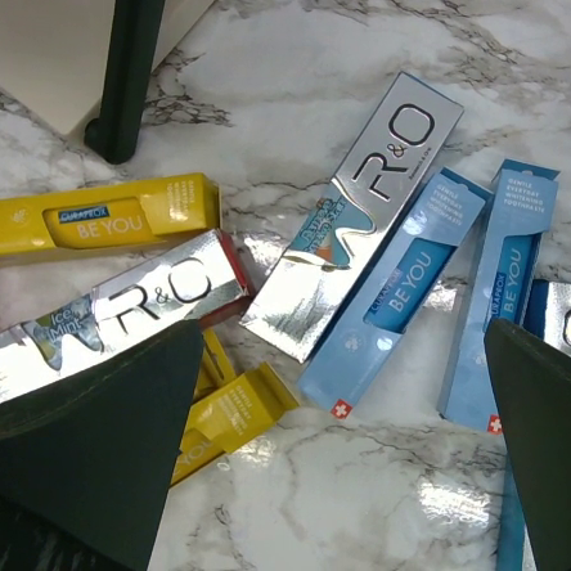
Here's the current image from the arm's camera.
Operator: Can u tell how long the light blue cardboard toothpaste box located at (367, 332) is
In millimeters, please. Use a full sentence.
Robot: The maximum extent of the light blue cardboard toothpaste box located at (367, 332) is roughly 166 mm.
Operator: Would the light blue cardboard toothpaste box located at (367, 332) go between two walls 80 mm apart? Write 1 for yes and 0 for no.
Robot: 1
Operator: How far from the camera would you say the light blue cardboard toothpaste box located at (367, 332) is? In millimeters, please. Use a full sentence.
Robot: The distance from the camera to the light blue cardboard toothpaste box located at (367, 332) is 305 mm.
